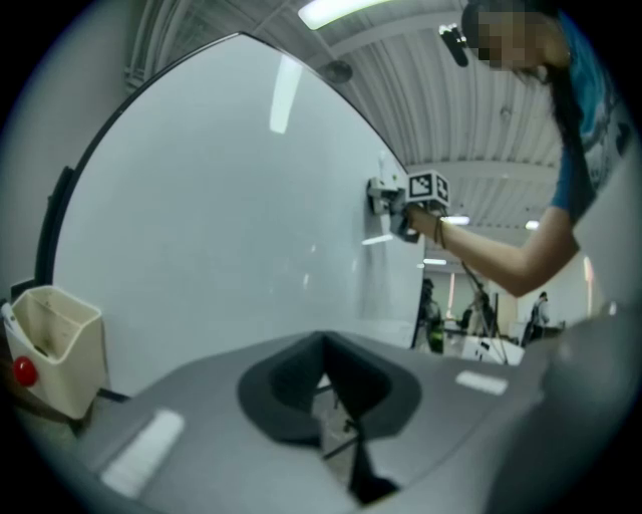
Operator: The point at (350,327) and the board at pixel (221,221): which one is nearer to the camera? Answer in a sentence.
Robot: The point at (350,327) and the board at pixel (221,221) differ in depth, and the closer of them is the board at pixel (221,221).
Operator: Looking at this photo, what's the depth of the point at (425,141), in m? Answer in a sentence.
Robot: Seen from the camera, the point at (425,141) lies at a depth of 1.406 m.
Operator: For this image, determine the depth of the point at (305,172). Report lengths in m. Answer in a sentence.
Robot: In this image, the depth of the point at (305,172) is roughly 0.292 m.
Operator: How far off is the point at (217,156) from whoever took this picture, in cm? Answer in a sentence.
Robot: The distance from the camera to the point at (217,156) is 18.7 cm.
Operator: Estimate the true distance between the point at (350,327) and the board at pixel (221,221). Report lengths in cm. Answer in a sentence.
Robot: Between the point at (350,327) and the board at pixel (221,221), the distance is 36.5 cm.
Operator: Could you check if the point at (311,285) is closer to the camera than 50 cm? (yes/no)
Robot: Yes.
